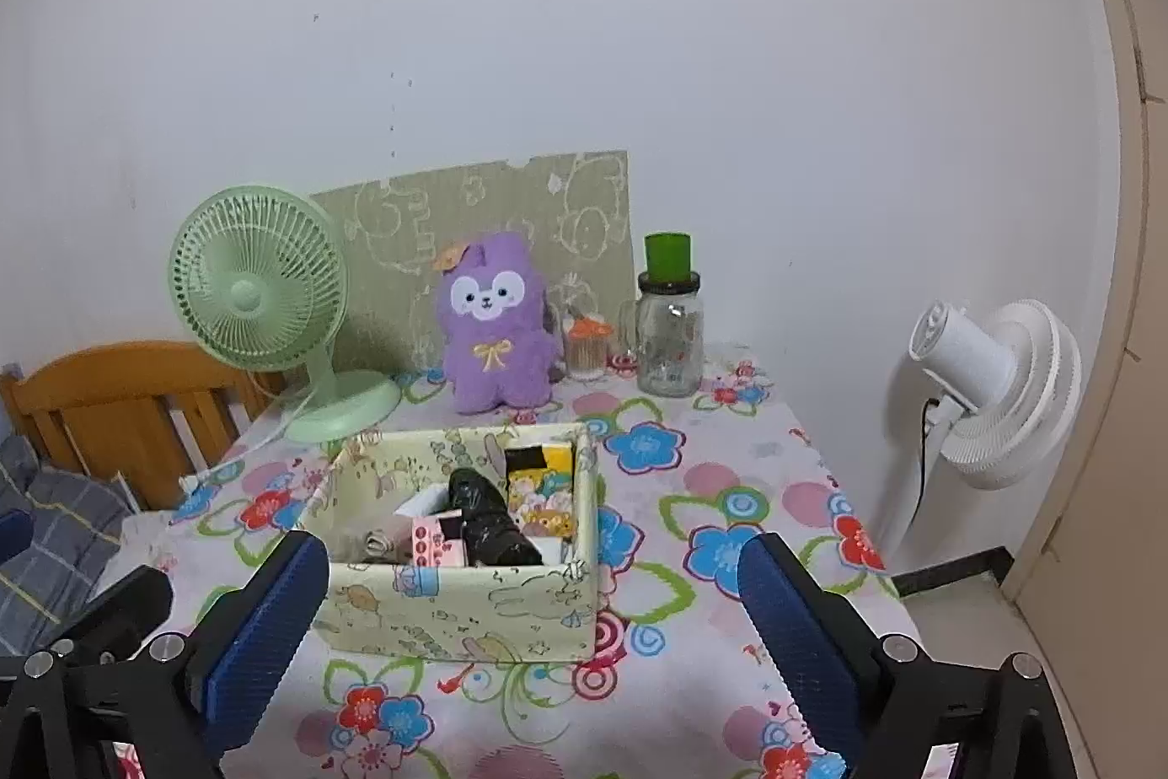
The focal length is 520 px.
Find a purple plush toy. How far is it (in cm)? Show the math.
Location: (500, 352)
Edges: (441, 328), (543, 317)
Apparent span = sqrt((543 - 441)^2 + (328 - 317)^2) = 103 px
Real span: about 12.4 cm
Depth = focal length * real span / apparent span = 520 * 12.4 / 103 = 62.6 cm
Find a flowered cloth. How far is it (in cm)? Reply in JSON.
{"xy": [650, 775], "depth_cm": 23.0}
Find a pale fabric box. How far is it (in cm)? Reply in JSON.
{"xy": [468, 615], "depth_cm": 28.3}
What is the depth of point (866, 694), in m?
0.058
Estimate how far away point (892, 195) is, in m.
0.586
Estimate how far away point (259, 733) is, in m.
0.264
